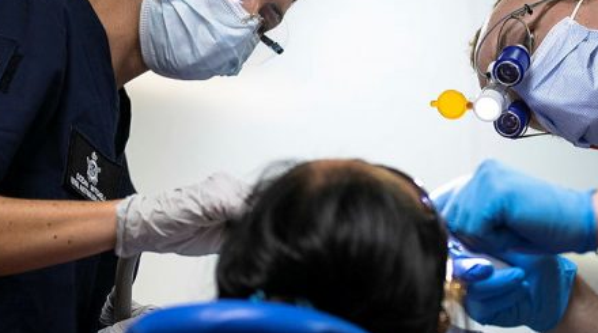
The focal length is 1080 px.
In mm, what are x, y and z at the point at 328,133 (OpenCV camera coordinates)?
(108, -120, 3979)

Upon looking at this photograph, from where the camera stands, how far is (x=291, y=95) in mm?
4109

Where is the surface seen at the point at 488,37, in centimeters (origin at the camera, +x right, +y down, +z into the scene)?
(35, -24, 195)

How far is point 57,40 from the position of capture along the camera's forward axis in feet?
5.90

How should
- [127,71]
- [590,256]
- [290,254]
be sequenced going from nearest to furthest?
1. [290,254]
2. [127,71]
3. [590,256]

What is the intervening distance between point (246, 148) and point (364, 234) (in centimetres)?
312

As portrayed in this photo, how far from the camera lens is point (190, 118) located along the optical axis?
4.34 meters

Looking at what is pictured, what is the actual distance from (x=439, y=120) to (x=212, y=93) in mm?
1049

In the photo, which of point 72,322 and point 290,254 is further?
point 72,322

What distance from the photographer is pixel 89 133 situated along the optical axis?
1.86 metres

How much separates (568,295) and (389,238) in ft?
1.70

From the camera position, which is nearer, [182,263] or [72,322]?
[72,322]

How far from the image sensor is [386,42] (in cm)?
389

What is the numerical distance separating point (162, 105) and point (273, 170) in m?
3.20

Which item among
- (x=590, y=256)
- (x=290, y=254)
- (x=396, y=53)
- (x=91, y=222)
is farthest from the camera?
(x=396, y=53)

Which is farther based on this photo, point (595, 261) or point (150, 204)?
point (595, 261)

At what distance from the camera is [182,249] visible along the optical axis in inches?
68.0

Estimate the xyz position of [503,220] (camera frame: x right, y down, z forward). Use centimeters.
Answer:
(23, 6, 121)

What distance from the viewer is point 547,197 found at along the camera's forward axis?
1.17 metres

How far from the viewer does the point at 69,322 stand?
1.76m

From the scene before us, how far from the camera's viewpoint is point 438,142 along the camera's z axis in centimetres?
365

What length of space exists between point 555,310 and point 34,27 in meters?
0.94

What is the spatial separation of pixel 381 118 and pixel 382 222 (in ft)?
9.17
